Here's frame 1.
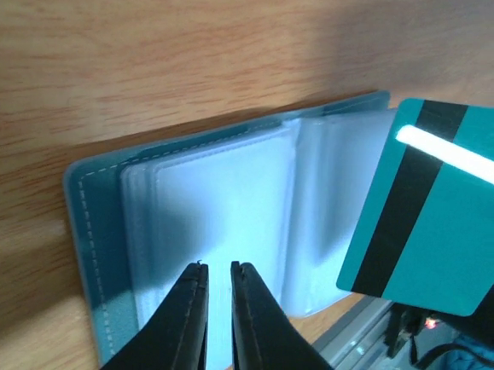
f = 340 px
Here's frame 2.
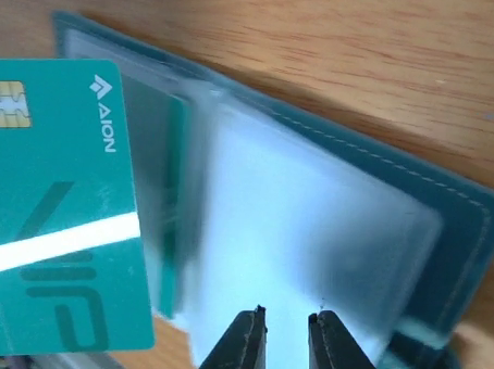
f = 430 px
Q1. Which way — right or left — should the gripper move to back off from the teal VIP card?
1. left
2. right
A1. 2

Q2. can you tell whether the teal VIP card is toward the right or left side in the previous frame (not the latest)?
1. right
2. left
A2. 1

